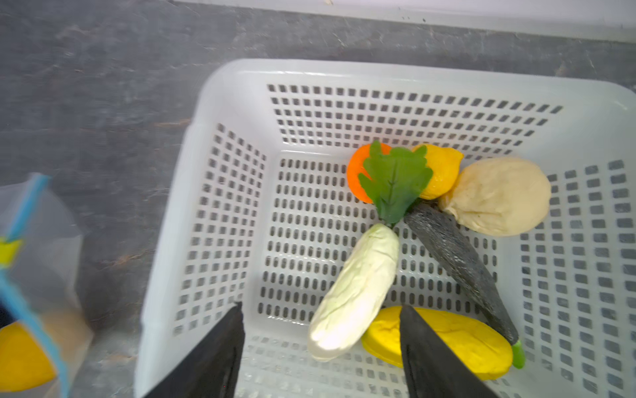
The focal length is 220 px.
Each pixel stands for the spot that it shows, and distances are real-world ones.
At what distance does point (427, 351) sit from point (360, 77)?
0.18m

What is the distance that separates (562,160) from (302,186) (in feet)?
0.84

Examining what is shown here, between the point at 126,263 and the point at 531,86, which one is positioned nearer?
the point at 531,86

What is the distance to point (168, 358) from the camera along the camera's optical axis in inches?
6.14

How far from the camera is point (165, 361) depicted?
0.15m

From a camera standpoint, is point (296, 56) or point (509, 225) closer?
point (509, 225)

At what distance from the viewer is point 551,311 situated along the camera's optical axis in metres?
0.20

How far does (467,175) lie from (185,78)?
0.38 meters

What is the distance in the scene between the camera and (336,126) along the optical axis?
0.24 metres

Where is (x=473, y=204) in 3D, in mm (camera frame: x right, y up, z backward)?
(143, -12, -210)

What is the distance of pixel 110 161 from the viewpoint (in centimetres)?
30.3

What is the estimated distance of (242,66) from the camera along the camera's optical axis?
7.54 inches

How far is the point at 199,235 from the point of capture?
7.05 inches

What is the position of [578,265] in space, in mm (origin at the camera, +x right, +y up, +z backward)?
(217, -59, -187)

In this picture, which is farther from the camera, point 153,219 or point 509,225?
point 153,219

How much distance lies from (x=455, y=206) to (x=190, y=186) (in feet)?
0.79

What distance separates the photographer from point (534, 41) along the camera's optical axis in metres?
0.29

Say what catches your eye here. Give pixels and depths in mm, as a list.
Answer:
- basket (224, 103): 194 mm
